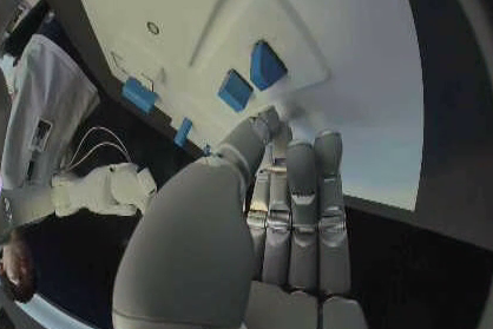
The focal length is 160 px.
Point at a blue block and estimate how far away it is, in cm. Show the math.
Location: (265, 67)
Edges: (252, 52), (275, 82)
Apparent size = sqrt((275 - 252)^2 + (82 - 52)^2) = 38 px
Actual size ≈ 1.9 cm
Distance = focal length * actual size / apparent size = 160 * 1.9 / 38 = 8.0 cm
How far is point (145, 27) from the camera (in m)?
0.103
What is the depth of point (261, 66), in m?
0.076
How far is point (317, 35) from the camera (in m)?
0.061
